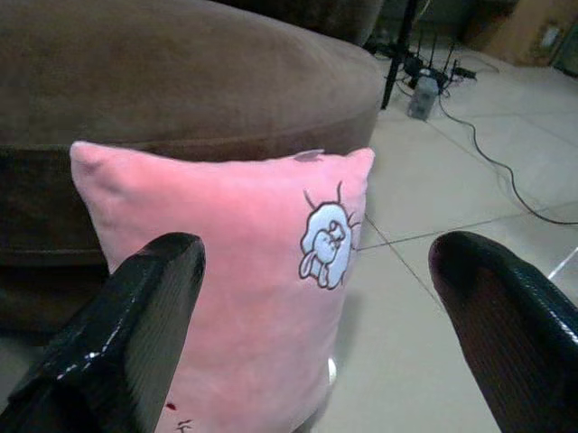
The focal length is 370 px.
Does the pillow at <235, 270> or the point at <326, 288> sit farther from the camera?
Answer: point at <326, 288>
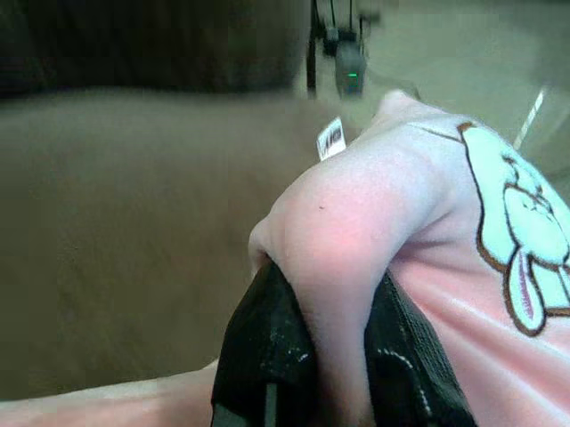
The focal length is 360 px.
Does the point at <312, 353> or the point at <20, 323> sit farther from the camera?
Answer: point at <20, 323>
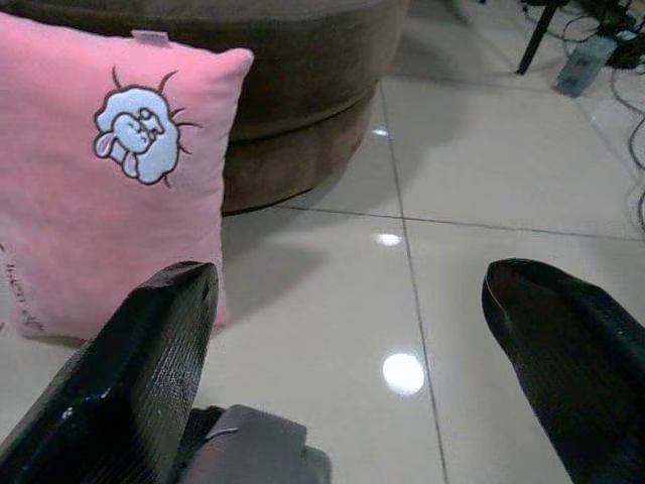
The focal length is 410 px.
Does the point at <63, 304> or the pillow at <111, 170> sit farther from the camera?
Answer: point at <63, 304>
